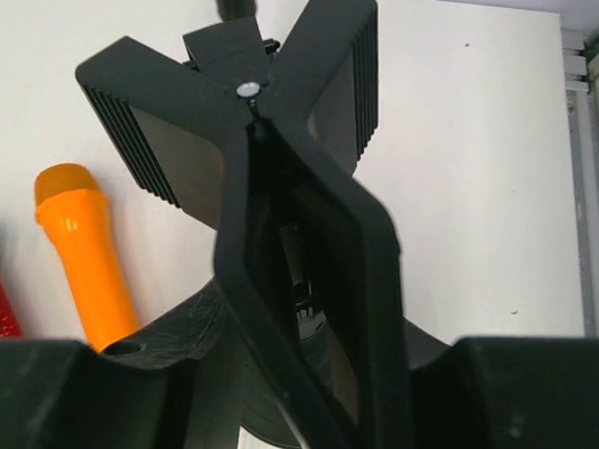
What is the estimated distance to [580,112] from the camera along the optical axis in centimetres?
40.2

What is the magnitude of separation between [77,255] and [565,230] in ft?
1.157

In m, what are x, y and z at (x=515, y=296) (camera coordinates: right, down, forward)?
(0.155, 0.052, 0.321)

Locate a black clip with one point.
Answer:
(273, 171)

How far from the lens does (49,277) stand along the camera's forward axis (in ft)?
1.071

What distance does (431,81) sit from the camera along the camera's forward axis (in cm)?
38.5

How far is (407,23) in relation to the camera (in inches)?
15.99

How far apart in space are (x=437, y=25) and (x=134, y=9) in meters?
0.283

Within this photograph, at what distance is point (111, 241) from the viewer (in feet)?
1.025

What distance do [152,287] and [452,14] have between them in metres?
0.357

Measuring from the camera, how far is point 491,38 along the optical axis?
401mm

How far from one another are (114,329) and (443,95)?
0.314 metres

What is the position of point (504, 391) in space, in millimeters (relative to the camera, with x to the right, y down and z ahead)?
(15, 12, 32)

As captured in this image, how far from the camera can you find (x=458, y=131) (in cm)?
36.8

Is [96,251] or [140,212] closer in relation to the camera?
[96,251]

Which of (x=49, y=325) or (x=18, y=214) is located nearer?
(x=49, y=325)

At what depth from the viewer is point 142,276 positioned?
0.327 meters

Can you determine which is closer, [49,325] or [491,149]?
[49,325]
